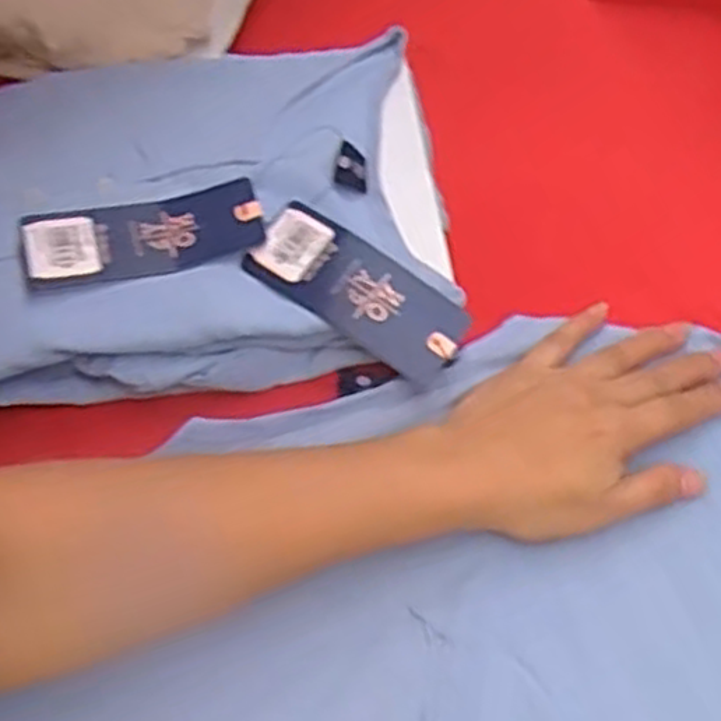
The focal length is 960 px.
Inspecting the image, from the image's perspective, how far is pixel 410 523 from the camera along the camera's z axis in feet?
1.378

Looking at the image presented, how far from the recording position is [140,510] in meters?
0.390

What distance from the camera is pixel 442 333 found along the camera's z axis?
1.575 ft

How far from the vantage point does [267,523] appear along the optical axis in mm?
405

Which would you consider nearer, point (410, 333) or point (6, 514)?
point (6, 514)

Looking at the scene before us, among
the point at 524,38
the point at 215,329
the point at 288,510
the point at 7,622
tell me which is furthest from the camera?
the point at 524,38

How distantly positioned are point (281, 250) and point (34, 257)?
0.122 metres

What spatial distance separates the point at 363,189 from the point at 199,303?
0.117 m

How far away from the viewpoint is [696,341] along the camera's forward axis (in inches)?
19.50

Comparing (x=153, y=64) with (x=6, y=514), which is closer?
(x=6, y=514)

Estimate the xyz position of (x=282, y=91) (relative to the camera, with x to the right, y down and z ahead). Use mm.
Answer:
(-46, -163, 576)

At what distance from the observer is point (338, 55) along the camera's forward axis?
593 mm

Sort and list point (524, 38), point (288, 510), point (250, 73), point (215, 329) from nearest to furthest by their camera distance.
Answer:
1. point (288, 510)
2. point (215, 329)
3. point (250, 73)
4. point (524, 38)

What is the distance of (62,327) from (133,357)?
0.037 m

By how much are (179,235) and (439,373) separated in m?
0.155

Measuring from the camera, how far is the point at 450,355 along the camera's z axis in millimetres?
480

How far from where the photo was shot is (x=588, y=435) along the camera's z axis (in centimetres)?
44.2

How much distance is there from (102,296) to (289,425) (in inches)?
4.51

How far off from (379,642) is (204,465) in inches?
4.36

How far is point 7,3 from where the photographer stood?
0.620 meters

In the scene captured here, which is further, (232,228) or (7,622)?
(232,228)

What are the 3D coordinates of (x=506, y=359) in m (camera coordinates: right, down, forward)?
(0.077, -0.001, 0.500)

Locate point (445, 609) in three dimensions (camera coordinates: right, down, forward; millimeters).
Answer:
(38, 111, 433)
